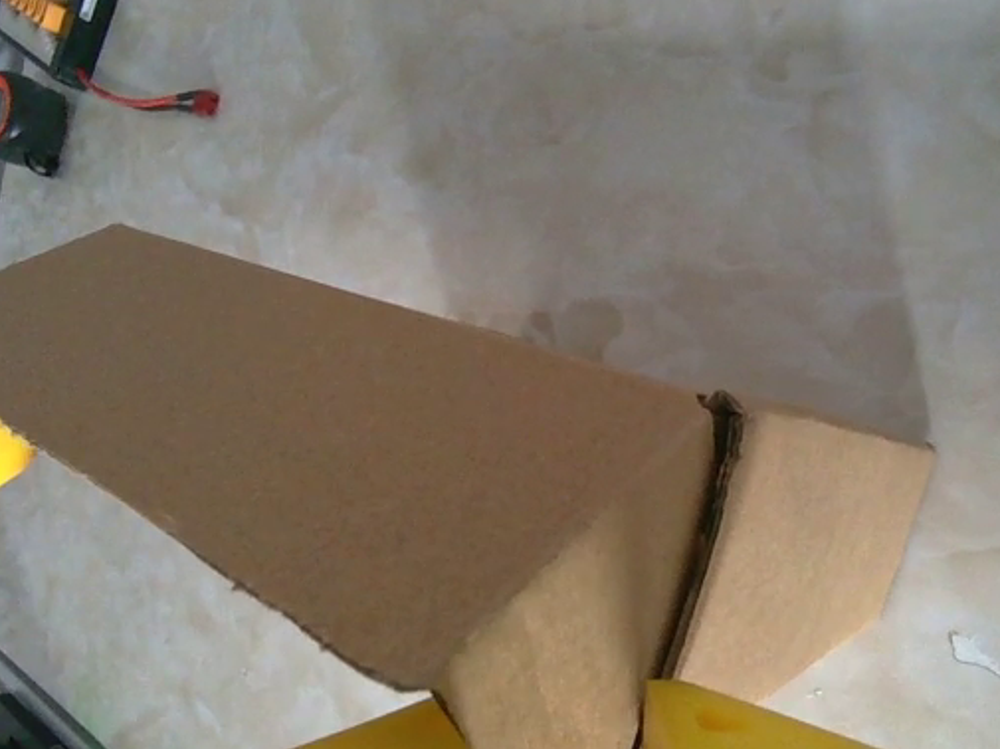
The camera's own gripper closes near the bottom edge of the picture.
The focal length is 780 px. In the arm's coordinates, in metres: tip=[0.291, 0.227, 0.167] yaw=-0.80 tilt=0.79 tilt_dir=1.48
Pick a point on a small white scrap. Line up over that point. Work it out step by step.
Small white scrap: pixel (977, 650)
Where the gripper would land: (581, 719)
Error right in the picture ≈ 0.026 m
Error up in the picture ≈ -0.012 m (measured parallel to the ground, though from here the point appears above the landing spot)
Picture right, in the arm's axes = (cos(yaw), sin(yaw)) = (cos(-0.80), sin(-0.80)) = (0.697, -0.717)
Picture up, in the arm's axes = (-sin(yaw), cos(yaw)) = (0.717, 0.697)
Move = error right × picture right + error up × picture up = 0.026 × (0.697, -0.717) + (-0.012) × (0.717, 0.697) = (0.010, -0.027) m
New position = tip + move = (0.291, 0.227) + (0.010, -0.027) = (0.301, 0.200) m
Distance to move = √(0.010² + (-0.027)²) = 0.029 m
Lined up already (within 0.02 m)? 0.029 ≥ 0.02, so no
